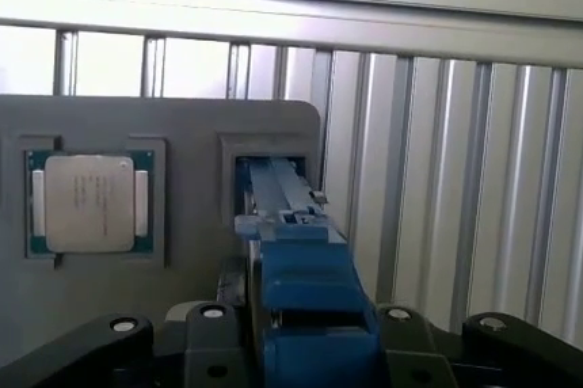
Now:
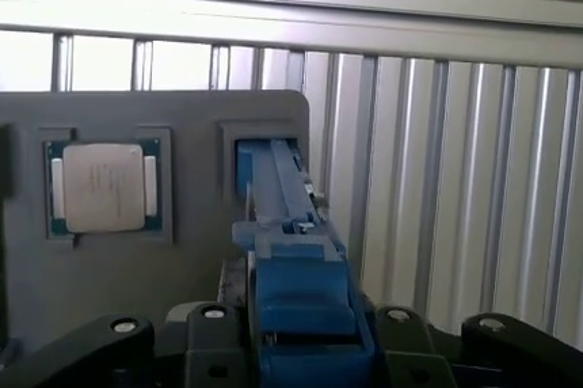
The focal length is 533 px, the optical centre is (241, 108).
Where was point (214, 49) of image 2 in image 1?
[233, 47]
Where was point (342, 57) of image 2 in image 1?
[373, 57]
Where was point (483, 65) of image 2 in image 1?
[529, 68]
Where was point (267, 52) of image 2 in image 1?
[291, 51]
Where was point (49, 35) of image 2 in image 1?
[51, 31]
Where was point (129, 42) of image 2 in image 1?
[139, 39]
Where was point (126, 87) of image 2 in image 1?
[133, 91]
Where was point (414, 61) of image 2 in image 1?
[453, 63]
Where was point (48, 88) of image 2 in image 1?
[47, 91]
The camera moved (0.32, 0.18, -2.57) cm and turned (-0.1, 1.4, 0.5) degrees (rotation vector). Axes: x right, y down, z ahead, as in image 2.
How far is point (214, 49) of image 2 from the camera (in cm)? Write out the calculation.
In image 1: (233, 47)
Lens distortion: small
Corrected for the turn = (233, 47) rotated by (0.1, -1.4, -0.5) degrees = (219, 46)
Shift in x = 219 - 214 = 5 px, too small to triangulate
Estimated depth ≈ 27.5 cm
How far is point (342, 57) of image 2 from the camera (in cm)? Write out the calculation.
In image 1: (373, 57)
Lens distortion: small
Corrected for the turn = (373, 57) rotated by (0.1, -1.4, -0.5) degrees = (359, 55)
Shift in x = 359 - 342 = 17 px
Pixels from centre = 359 - 241 = 118 px
Depth = (focal length × move right - pixels from centre × move ahead) / shift = (533 × 0.32 - 118 × (-2.57)) / 17 = (170.56 - (-303.26)) / 17 = 473.82 / 17 = 27.9 cm
